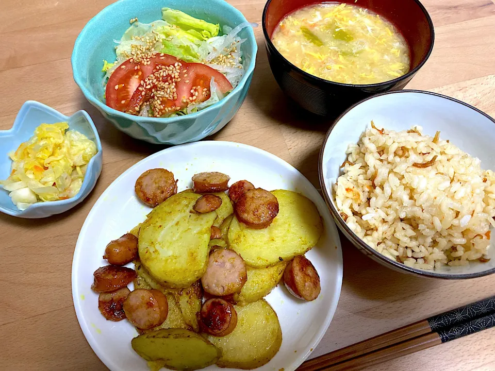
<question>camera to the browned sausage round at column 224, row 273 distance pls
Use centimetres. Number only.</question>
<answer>30.5</answer>
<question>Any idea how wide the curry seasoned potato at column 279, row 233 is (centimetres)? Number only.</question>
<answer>4.8</answer>
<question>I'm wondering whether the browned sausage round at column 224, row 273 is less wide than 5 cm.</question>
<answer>yes</answer>
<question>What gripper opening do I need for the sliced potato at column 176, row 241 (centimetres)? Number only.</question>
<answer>4.7</answer>
